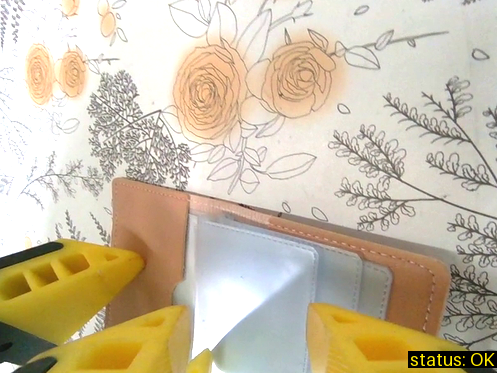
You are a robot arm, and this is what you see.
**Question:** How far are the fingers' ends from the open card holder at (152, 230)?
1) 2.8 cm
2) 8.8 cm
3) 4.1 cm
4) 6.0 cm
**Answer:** 2

